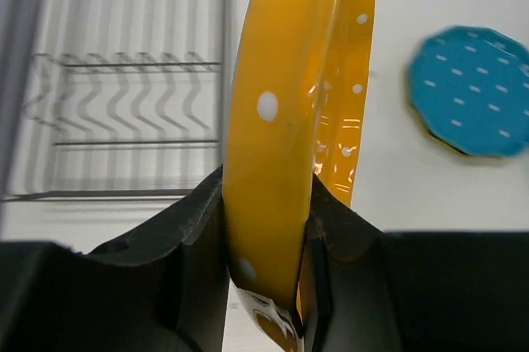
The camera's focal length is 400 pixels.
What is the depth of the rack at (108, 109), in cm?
55.3
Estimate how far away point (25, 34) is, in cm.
55.8
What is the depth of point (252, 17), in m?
0.099
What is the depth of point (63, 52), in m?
0.558
